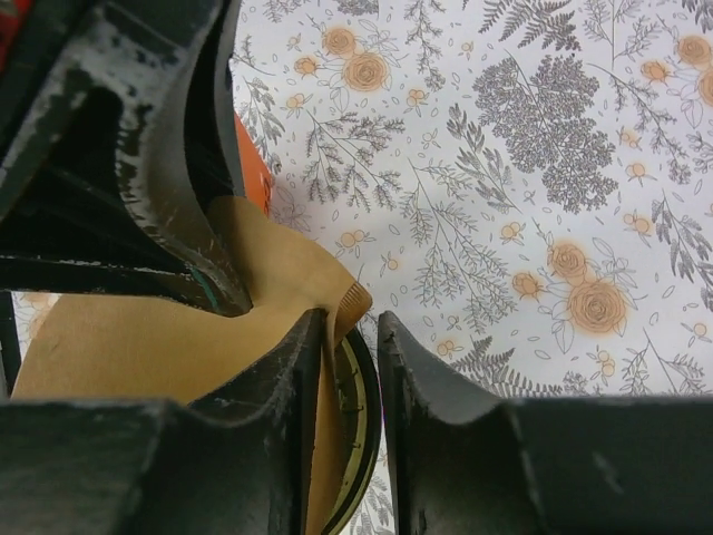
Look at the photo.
In the photo, the tan-brown paper coffee filter @ (100, 346) is found to the left of the gripper.
Seen from the camera, the tan-brown paper coffee filter @ (100, 346) lies at a depth of 14cm.
